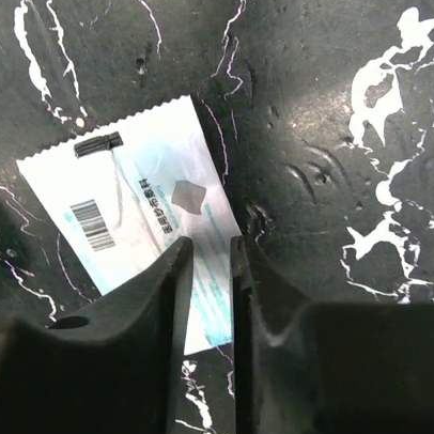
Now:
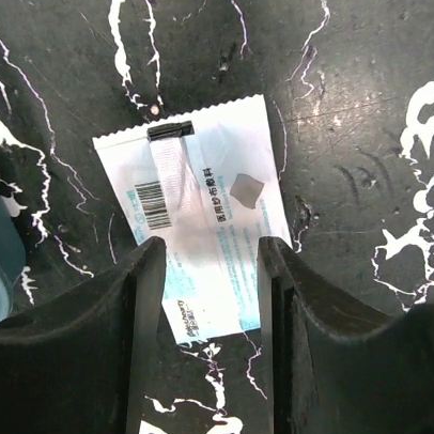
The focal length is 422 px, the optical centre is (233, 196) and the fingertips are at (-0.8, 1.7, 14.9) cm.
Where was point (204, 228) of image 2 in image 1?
[151, 242]
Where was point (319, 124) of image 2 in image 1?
[255, 120]
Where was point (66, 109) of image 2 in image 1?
out of view
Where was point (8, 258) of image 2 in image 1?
out of view
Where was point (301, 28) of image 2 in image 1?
[217, 18]
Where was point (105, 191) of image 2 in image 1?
[44, 213]
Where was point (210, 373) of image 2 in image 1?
[190, 392]
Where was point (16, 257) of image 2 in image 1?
out of view
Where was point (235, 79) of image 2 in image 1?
[157, 81]
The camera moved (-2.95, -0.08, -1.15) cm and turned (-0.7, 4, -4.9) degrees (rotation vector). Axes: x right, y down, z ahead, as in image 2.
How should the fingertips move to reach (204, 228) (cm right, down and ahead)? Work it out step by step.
Same point in image 1: (151, 242)
Lens distortion: small
Corrected for the turn = (151, 242) rotated by (0.7, -4, 4.9) degrees = (117, 229)
Disparity in x = 117 - 204 = -87 px
Pixels from centre = 117 - 233 = -116 px
Depth = (focal length * move right - pixels from centre * move ahead) / disparity = (422 * (-2.95) - (-116) * (-1.15)) / (-87) = (-1244.9 - 133.4) / (-87) = -1378.3 / (-87) = 15.8 cm
Right of the camera = (x - centre x) * depth / focal length = (204 - 233) * 15.8 / 422 = -1.1 cm
Down from the camera = (y - centre y) * depth / focal length = (228 - 196) * 15.8 / 422 = 1.2 cm
From the fingertips = (right, down, depth) - fingertips = (-1.1, 1.2, 15.8) - (-0.8, 1.7, 14.9) = (-0.3, -0.5, 0.9) cm
Would closing now pinch that exact spot? maybe
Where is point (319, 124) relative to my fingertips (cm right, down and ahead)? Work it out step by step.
Same point in image 1: (255, 120)
Lens distortion: small
Corrected for the turn = (255, 120) rotated by (0.7, -4, 4.9) degrees = (232, 116)
Disparity in x = 232 - 319 = -87 px
Pixels from centre = 232 - 233 = -1 px
Depth = (focal length * move right - pixels from centre * move ahead) / disparity = (422 * (-2.95) - (-1) * (-1.15)) / (-87) = (-1244.9 - 1.15) / (-87) = -1246.05 / (-87) = 14.3 cm
Right of the camera = (x - centre x) * depth / focal length = (319 - 233) * 14.3 / 422 = 2.9 cm
Down from the camera = (y - centre y) * depth / focal length = (124 - 196) * 14.3 / 422 = -2.4 cm
From the fingertips = (right, down, depth) - fingertips = (2.9, -2.4, 14.3) - (-0.8, 1.7, 14.9) = (3.7, -4.1, -0.6) cm
Would closing now pinch that exact spot? no
